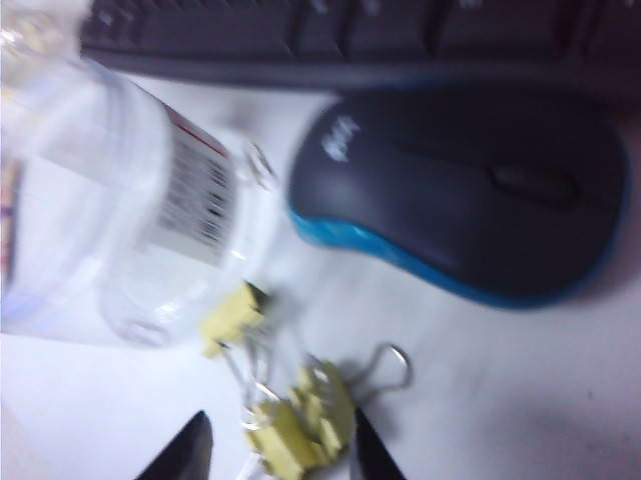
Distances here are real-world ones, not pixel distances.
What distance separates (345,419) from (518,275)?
0.062 m

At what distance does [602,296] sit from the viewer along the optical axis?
0.113 meters

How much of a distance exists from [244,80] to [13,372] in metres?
0.196

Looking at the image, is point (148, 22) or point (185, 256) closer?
point (185, 256)

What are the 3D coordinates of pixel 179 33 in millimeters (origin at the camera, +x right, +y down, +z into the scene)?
(-70, -98, 218)

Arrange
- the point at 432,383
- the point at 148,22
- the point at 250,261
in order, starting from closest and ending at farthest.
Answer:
the point at 432,383, the point at 250,261, the point at 148,22

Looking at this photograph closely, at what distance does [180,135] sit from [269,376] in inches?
3.52

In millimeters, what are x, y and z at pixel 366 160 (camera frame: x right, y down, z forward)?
(10, -20, 118)

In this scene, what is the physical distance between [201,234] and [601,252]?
0.120 meters

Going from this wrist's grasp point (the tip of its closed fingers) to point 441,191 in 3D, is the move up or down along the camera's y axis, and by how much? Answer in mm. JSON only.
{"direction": "up", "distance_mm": 48}

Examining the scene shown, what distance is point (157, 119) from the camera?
154mm

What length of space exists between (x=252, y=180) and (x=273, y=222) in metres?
0.025

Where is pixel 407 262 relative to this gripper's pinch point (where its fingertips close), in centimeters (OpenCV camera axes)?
(2.9, -3.1, 1.9)

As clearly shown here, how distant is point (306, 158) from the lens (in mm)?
133

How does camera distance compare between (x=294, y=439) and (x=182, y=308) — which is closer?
(x=294, y=439)

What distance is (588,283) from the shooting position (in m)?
0.107

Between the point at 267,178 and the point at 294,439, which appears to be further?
the point at 267,178

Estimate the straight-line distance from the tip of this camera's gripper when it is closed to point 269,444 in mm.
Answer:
49

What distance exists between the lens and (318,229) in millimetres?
130

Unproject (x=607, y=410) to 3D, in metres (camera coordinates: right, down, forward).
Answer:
(0.065, 0.040, 0.105)

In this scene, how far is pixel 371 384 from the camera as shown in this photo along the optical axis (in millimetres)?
137

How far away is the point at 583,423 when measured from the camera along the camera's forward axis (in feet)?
0.351

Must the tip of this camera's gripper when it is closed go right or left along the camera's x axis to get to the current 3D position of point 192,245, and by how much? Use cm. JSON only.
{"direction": "left", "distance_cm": 3.7}

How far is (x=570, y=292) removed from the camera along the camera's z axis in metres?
0.106

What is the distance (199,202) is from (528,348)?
0.113 m

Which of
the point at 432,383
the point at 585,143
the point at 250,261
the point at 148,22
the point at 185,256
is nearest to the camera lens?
the point at 585,143

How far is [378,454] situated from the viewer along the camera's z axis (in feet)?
0.268
